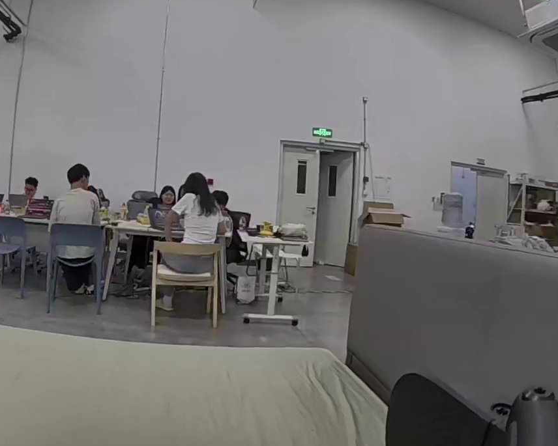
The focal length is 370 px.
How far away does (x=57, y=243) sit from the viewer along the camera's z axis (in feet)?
8.728

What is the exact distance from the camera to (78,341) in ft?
3.907

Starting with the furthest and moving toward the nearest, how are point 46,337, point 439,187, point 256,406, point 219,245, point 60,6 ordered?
point 439,187, point 60,6, point 219,245, point 46,337, point 256,406

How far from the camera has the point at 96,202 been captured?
2.923m

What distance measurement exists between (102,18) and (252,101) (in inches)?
120.34

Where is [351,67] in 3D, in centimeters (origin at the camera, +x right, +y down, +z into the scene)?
(146.3, -285.2, 657.5)

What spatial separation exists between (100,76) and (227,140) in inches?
95.84

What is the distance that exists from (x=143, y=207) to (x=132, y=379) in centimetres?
353.0

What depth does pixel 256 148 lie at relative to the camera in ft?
20.113

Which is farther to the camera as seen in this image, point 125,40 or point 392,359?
point 125,40

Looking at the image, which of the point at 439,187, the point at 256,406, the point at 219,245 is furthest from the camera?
the point at 439,187

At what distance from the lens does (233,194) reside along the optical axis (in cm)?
605.7

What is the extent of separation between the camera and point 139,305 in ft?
10.900

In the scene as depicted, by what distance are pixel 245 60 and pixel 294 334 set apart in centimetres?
480.5

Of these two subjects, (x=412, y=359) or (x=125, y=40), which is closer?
(x=412, y=359)

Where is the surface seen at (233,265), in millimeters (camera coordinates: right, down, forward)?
(-553, 537, 4586)

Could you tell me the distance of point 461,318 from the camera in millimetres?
805

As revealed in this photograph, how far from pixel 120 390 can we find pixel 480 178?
8.505 m

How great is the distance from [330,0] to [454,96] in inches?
129.53

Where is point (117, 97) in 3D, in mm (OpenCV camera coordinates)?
(-2573, -2085, 5423)

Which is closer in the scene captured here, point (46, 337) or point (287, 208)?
point (46, 337)

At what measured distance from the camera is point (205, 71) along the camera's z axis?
5.819m

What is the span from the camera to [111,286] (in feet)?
12.560
